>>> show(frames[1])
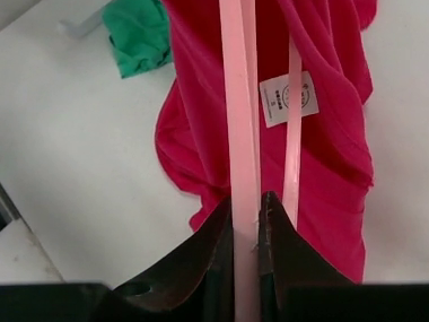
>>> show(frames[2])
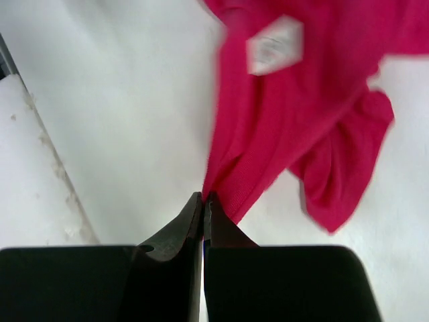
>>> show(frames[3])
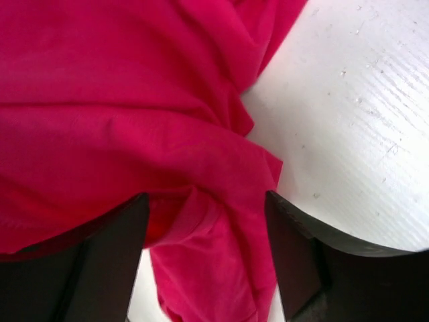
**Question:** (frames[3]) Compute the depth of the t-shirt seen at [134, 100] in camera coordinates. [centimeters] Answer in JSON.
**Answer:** {"estimate_cm": 16.1}

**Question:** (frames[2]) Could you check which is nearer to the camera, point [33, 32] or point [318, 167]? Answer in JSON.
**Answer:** {"estimate": "point [318, 167]"}

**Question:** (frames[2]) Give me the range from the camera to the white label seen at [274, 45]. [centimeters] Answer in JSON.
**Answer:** {"estimate_cm": 24.0}

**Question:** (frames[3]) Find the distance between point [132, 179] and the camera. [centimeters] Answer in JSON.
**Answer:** {"estimate_cm": 16.7}

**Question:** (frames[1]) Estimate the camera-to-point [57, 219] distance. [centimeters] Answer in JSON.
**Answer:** {"estimate_cm": 52.1}

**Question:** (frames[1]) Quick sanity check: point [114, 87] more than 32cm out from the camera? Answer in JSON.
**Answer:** {"estimate": true}

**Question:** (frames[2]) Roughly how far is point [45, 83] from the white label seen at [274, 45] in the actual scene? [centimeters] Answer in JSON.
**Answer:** {"estimate_cm": 25.6}

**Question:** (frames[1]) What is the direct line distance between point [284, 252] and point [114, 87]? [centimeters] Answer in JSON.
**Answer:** {"estimate_cm": 54.4}

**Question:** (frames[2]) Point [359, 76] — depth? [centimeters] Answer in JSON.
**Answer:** {"estimate_cm": 23.0}

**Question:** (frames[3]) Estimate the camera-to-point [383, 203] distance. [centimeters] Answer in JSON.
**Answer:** {"estimate_cm": 16.6}

